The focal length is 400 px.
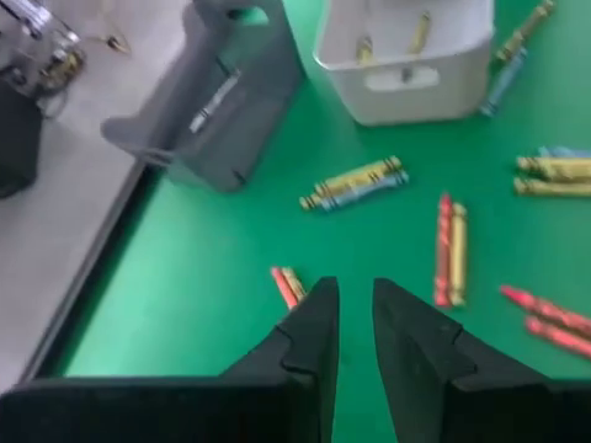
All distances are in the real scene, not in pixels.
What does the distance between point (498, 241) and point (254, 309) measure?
0.657ft

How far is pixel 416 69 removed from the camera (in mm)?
317

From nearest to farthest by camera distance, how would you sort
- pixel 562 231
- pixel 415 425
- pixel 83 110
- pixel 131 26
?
pixel 415 425 < pixel 562 231 < pixel 83 110 < pixel 131 26

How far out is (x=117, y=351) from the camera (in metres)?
0.376

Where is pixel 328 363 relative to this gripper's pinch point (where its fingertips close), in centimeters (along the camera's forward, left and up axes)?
(-4.1, 1.1, -0.4)

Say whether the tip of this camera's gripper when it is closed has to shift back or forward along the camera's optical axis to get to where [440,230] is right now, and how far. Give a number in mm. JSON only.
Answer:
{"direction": "forward", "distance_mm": 192}

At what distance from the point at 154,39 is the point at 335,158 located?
7.882ft

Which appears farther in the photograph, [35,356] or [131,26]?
[131,26]

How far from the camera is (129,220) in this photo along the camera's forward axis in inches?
17.68

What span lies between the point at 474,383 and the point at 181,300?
34.8 cm

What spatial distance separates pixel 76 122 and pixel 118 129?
2216 mm

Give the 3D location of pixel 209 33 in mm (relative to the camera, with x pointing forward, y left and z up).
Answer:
(474, 100, 220)

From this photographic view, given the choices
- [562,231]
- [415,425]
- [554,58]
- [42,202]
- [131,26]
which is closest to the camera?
[415,425]

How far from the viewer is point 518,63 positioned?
0.339 meters

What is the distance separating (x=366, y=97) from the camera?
34.4cm

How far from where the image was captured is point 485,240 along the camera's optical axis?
28.6 centimetres

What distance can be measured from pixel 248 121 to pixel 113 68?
2.417 meters

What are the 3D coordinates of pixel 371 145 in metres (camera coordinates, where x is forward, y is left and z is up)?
(0.368, -0.071, 0.070)

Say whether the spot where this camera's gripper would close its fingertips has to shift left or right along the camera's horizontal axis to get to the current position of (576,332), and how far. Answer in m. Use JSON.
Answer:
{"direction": "right", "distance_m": 0.159}

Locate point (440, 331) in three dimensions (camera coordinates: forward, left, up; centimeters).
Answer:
(7.1, -2.7, -2.0)

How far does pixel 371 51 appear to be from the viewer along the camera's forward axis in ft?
1.368

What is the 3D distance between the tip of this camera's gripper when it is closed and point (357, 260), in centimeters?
21.5

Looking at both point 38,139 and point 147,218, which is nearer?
point 147,218

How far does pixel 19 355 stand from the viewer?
1661mm

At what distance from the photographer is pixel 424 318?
0.078m

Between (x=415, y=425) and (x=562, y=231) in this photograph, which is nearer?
(x=415, y=425)

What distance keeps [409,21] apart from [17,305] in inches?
79.06
